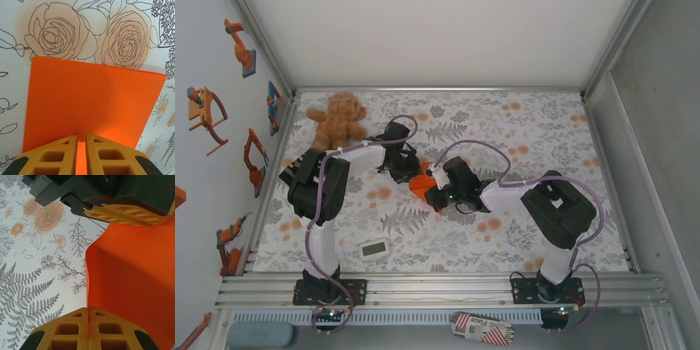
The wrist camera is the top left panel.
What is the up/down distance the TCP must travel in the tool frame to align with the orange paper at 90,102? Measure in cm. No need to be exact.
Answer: 3 cm up
